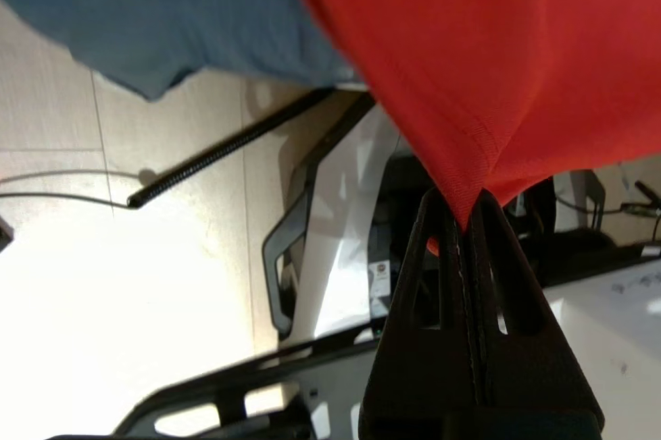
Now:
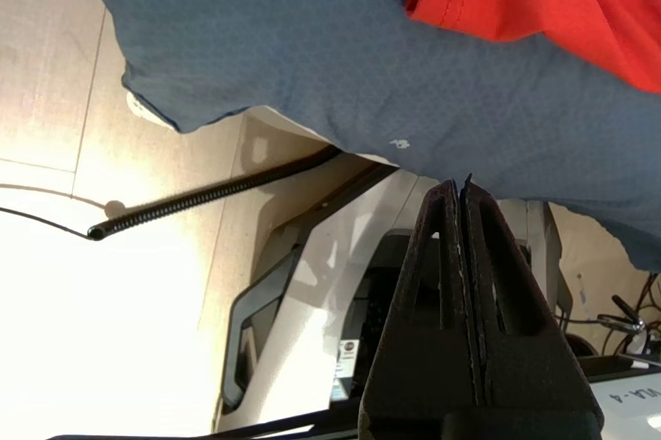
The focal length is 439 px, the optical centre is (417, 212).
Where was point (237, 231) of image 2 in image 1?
[262, 177]
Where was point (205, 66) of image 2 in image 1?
[111, 40]
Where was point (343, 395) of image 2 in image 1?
[383, 311]
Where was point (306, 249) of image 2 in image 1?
[316, 185]
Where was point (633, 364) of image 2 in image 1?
[643, 251]
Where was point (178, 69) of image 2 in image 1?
[93, 47]
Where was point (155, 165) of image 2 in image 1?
[171, 128]
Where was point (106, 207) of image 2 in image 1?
[139, 176]
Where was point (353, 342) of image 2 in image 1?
[384, 263]
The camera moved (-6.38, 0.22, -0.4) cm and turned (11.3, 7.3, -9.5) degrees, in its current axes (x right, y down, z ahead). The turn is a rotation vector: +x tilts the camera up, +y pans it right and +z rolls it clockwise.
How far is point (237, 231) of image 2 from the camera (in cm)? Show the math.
In image 1: (262, 177)
Lens distortion: small
Without the rotation = (262, 177) rotated by (-11.3, -7.3, 9.5) degrees = (197, 233)
Parallax in x = 197 - 237 = -40 px
Pixels from centre = 197 - 417 = -220 px
Depth = (focal length * move right - pixels from centre * move ahead) / parallax = (439 * (-6.38) - (-220) * (-0.4)) / (-40) = (-2800.82 - 88) / (-40) = -2888.82 / (-40) = 72.2 cm
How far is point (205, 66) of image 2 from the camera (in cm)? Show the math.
In image 1: (111, 40)
Lens distortion: small
Without the rotation = (111, 40) rotated by (-11.3, -7.3, 9.5) degrees = (73, 69)
Parallax in x = 73 - 205 = -132 px
Pixels from centre = 73 - 417 = -344 px
Depth = (focal length * move right - pixels from centre * move ahead) / parallax = (439 * (-6.38) - (-344) * (-0.4)) / (-132) = (-2800.82 - 137.6) / (-132) = -2938.42 / (-132) = 22.3 cm
